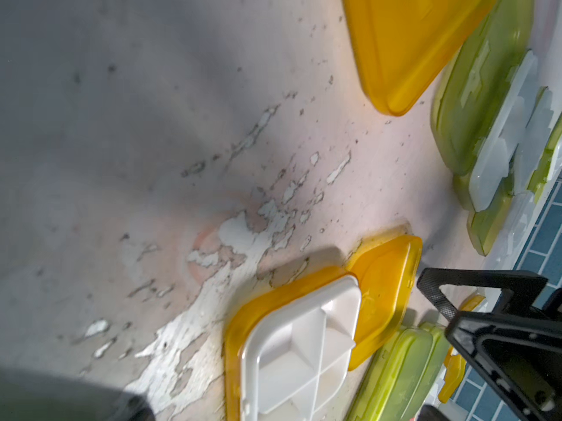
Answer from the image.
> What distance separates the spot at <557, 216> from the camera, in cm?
70.2
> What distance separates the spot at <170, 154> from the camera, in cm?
7.4
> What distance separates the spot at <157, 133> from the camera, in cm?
7.1
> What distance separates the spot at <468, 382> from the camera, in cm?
66.3
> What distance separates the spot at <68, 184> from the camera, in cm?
6.2
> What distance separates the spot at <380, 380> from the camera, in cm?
19.9
